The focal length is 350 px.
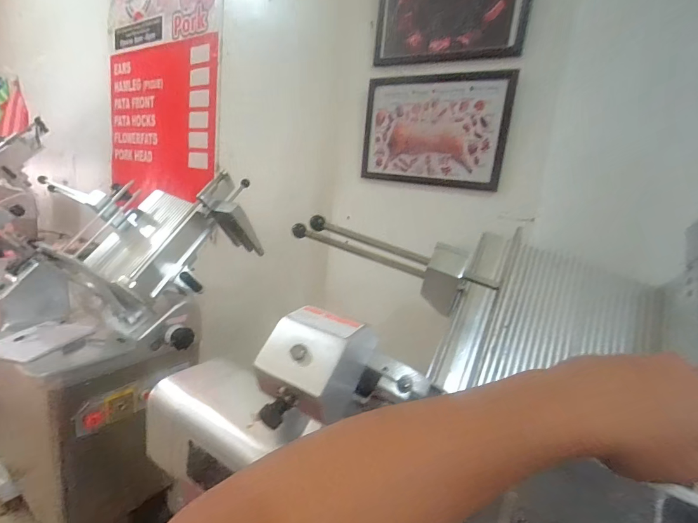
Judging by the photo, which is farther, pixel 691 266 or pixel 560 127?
pixel 560 127

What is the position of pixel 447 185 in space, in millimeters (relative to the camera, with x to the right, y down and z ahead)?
(237, -183, 853)

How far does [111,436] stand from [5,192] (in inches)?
75.96

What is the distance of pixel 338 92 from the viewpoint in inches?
39.61

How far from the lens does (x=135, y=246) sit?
1.150 m

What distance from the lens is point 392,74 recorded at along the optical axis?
2.931ft

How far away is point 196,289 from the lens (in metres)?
1.021

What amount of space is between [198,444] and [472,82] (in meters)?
0.863

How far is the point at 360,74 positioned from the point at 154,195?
831mm

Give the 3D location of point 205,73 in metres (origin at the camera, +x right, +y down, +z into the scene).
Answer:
(-0.587, -0.772, 1.449)

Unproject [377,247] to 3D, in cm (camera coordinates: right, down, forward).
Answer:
(4.5, -2.3, 56.0)

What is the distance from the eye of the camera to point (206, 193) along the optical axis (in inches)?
40.95

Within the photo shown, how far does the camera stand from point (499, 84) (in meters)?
0.745

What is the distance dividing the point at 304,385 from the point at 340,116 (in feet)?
2.834

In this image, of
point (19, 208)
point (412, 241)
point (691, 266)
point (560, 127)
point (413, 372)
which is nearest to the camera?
point (413, 372)

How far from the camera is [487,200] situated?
2.613 feet

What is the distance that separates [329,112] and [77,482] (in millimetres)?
1216

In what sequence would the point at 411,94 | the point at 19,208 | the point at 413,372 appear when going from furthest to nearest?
the point at 19,208, the point at 411,94, the point at 413,372

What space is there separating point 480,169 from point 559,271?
0.991ft

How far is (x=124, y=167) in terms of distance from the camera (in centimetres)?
181.2

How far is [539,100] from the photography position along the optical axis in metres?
0.809

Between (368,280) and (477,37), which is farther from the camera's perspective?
(368,280)
